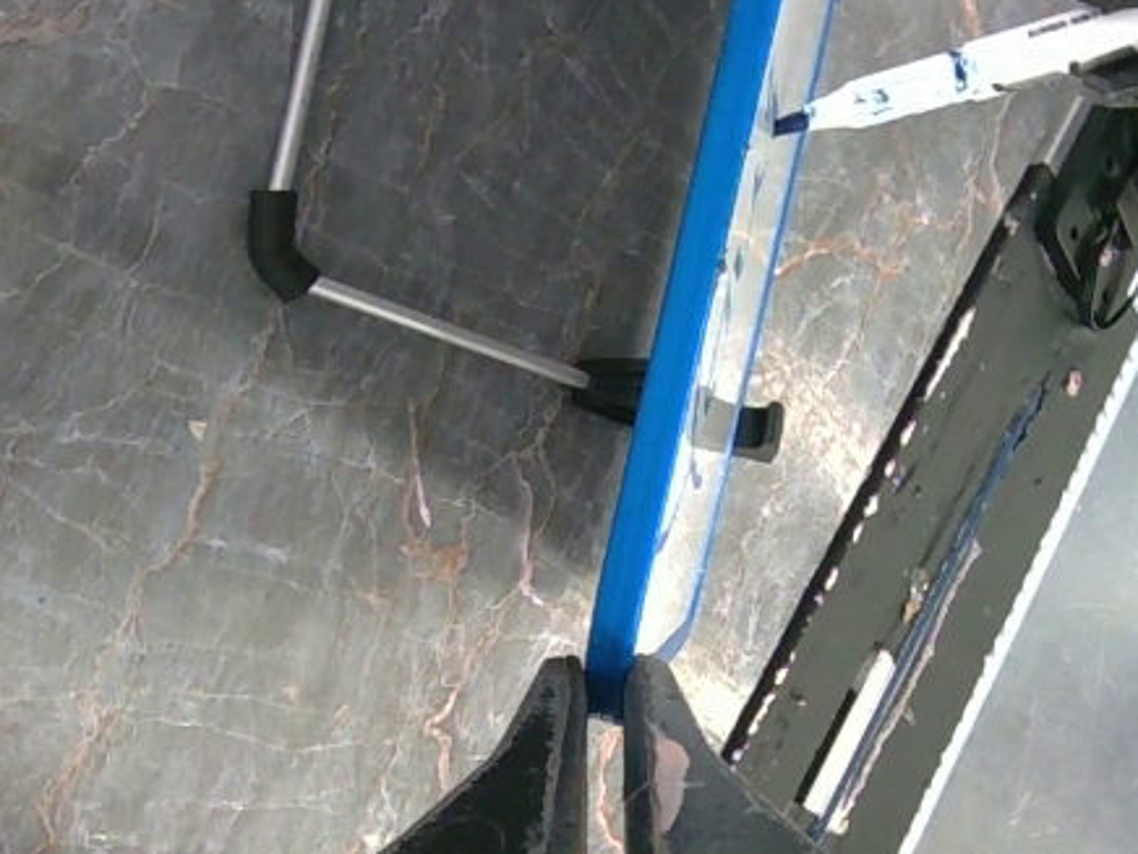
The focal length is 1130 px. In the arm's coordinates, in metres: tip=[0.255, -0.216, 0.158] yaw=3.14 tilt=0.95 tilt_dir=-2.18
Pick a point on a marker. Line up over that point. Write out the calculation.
Marker: pixel (1037, 53)
Where the gripper would land: (213, 548)
Offset right in the picture ≈ 0.094 m
Offset up in the picture ≈ 0.094 m
Picture right, in the arm's axes = (cos(yaw), sin(yaw)) = (cos(3.14), sin(3.14)) = (-1.000, 0.002)
Picture up, in the arm's axes = (-sin(yaw), cos(yaw)) = (-0.002, -1.000)
Move = offset right * picture right + offset up * picture up = 0.094 * (-1.000, 0.002) + 0.094 * (-0.002, -1.000) = (-0.094, -0.094) m
New position = tip + move = (0.255, -0.216) + (-0.094, -0.094) = (0.161, -0.310) m
Length of the move = sqrt((-0.094)^2 + (-0.094)^2) = 0.133 m
Lined up to begin with (within 0.02 m)? 0.133 >= 0.02, so no
